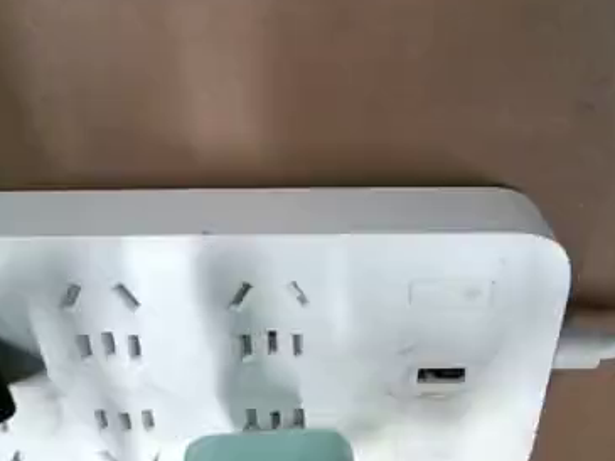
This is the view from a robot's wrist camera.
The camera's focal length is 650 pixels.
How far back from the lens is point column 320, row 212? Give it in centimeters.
Looks like 15.8 centimeters.
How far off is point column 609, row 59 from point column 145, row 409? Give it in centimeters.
It comes to 14.6 centimeters.
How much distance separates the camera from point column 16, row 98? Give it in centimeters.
Looks like 16.0 centimeters.
